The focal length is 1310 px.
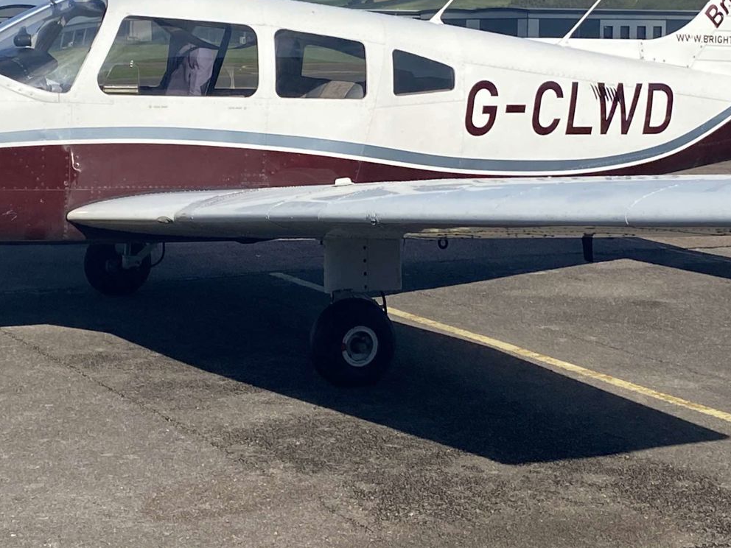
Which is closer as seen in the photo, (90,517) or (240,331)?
(90,517)

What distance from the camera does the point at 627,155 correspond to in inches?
414

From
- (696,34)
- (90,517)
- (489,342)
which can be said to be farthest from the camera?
(696,34)

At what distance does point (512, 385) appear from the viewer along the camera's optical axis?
26.8 ft

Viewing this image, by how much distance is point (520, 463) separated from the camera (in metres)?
6.70

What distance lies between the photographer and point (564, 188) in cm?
687

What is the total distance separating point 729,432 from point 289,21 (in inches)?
154

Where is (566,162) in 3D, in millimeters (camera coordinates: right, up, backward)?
(1543, 864, -10146)

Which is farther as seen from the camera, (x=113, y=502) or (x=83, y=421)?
(x=83, y=421)

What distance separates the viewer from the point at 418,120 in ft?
30.6

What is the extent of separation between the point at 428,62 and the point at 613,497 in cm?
406

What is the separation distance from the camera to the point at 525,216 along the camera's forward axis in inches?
255

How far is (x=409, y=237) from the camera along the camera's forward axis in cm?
773

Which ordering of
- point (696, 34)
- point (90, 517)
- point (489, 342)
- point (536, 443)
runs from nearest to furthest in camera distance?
point (90, 517)
point (536, 443)
point (489, 342)
point (696, 34)

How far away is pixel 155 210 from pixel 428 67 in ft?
8.18

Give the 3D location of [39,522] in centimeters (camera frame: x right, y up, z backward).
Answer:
(-141, -107, -573)

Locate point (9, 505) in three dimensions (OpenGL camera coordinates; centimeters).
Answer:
(-160, -104, -593)

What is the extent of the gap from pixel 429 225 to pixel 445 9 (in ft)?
12.3

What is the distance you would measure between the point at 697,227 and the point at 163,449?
9.39ft

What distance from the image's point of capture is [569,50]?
34.4 ft

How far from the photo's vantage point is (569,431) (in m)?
7.23

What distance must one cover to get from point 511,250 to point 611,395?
5.28 m

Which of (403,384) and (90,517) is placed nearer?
(90,517)
